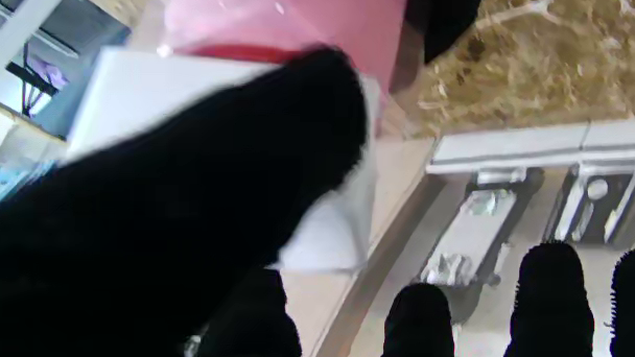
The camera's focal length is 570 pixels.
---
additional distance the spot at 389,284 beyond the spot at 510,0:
22 cm
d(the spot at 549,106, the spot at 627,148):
8 cm
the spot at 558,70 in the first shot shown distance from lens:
50 cm
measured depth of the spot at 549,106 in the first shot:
56 cm
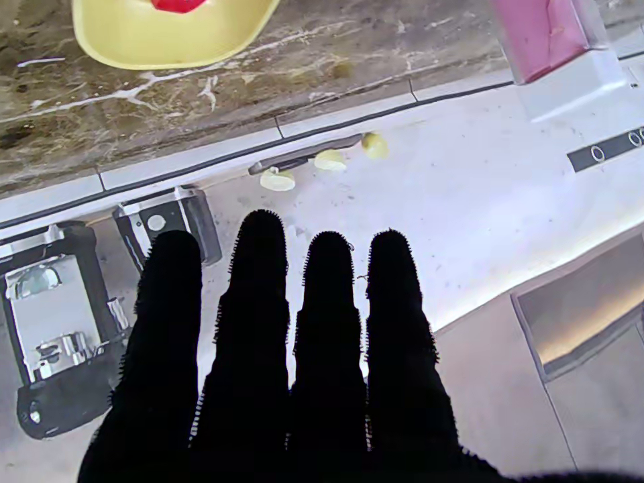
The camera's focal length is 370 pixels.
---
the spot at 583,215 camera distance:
64 cm
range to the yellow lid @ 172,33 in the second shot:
21 cm
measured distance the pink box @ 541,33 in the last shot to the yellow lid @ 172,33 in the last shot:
27 cm
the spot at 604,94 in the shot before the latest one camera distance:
51 cm
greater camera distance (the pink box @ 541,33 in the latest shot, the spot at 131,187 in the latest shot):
the spot at 131,187 in the latest shot
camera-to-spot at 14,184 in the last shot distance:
37 cm
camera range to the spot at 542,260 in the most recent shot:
59 cm
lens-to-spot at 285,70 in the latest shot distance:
37 cm
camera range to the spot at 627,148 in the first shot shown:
53 cm
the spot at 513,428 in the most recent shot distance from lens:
53 cm
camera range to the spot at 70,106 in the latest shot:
28 cm
